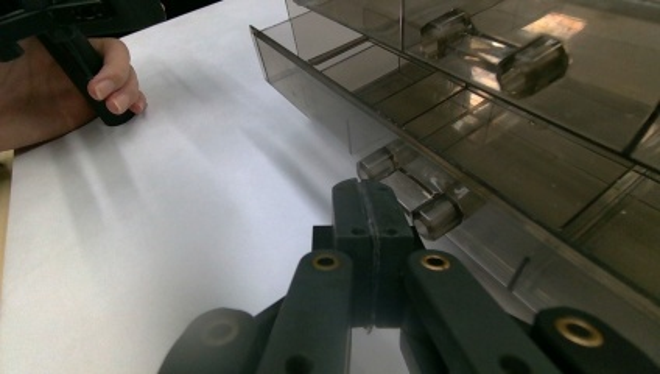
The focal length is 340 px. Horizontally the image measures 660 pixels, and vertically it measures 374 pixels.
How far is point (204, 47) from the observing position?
1.026 feet

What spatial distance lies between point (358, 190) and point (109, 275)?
138 millimetres

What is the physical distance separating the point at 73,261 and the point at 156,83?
16.8 cm

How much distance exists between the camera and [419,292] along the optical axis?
61 millimetres

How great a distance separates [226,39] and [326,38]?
6.99 inches

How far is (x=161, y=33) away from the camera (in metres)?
0.352

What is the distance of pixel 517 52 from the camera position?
0.074 m

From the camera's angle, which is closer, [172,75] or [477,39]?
[477,39]

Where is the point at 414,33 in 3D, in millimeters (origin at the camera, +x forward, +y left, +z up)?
(108, -28, 50)

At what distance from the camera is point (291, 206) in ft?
0.563

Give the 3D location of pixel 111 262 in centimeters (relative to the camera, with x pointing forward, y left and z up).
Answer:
(16.7, 10.8, -3.7)

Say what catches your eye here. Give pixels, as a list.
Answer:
- bottom drawer [435,147]

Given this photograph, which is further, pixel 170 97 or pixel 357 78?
pixel 170 97

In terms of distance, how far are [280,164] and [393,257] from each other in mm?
128

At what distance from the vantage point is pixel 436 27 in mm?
87

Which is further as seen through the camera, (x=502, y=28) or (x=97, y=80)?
(x=97, y=80)

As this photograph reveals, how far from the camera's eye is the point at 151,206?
0.188m

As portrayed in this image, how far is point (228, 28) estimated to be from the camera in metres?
0.333
